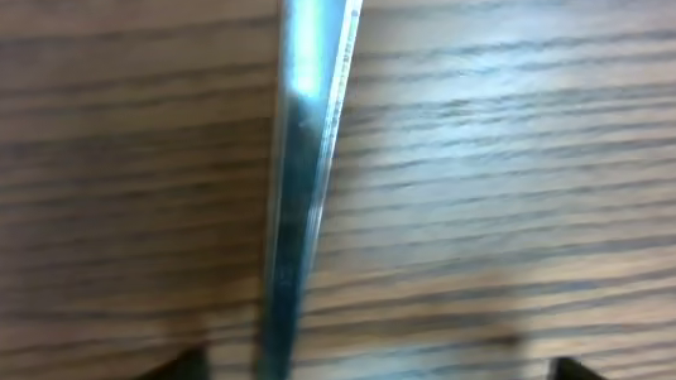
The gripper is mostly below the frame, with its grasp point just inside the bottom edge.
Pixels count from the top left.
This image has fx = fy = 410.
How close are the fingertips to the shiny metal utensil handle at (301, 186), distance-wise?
The fingertips are 0.046m from the shiny metal utensil handle at (301, 186).
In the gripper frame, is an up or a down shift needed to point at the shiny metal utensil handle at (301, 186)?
To aim directly at the shiny metal utensil handle at (301, 186), the end effector must shift, in its own frame, up.
